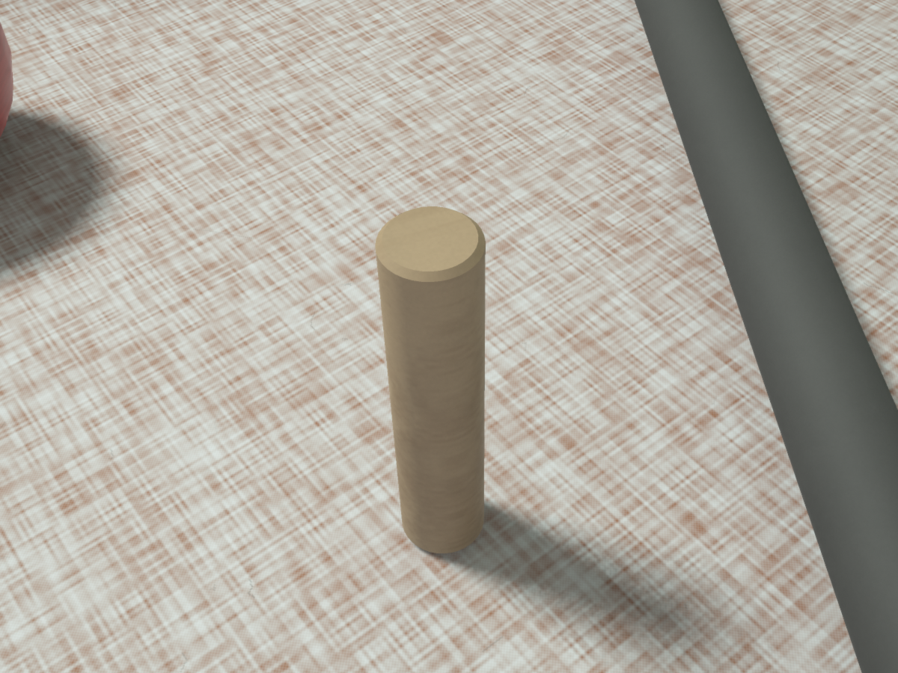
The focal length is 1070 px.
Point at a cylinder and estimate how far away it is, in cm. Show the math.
Location: (435, 371)
Endpoints: (388, 379), (484, 379)
Size in the image = 484 − 388 = 96 px
Physical size ≈ 1.7 cm
Depth = focal length × physical size ÷ size in the image = 1070 × 1.7 ÷ 96 = 18.9 cm
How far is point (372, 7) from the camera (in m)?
0.386
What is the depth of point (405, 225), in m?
0.179
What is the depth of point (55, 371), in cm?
27.1
